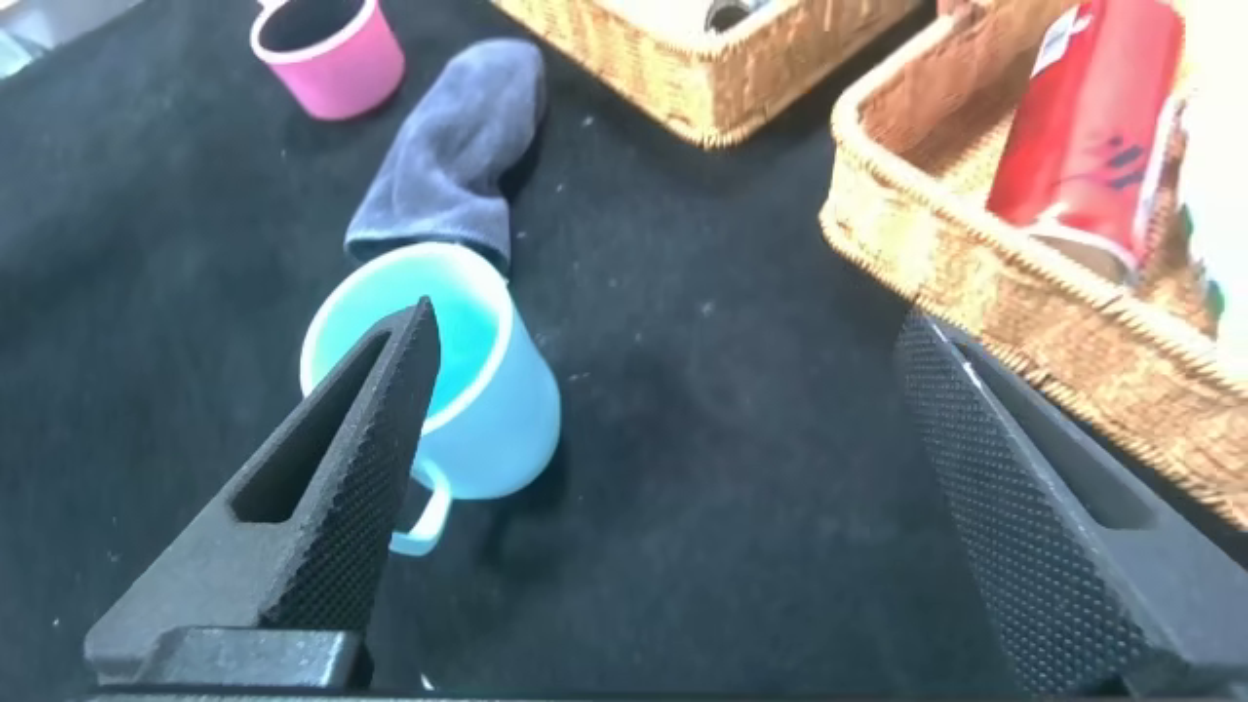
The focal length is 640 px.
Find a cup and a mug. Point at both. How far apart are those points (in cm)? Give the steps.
Cup: at (353, 75), depth ≈ 42.1 cm
Mug: at (492, 420), depth ≈ 22.6 cm
Offset across the image ≈ 25.0 cm
Depth offset = 42.1 - 22.6 = 19.5 cm
Total distance = sqrt(offset across the image^2 + depth offset^2) = sqrt(25.0^2 + 19.5^2) = 31.7 cm
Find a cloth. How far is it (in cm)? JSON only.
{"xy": [435, 201], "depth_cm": 33.1}
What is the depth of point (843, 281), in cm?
30.4
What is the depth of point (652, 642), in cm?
24.7
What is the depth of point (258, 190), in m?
0.426
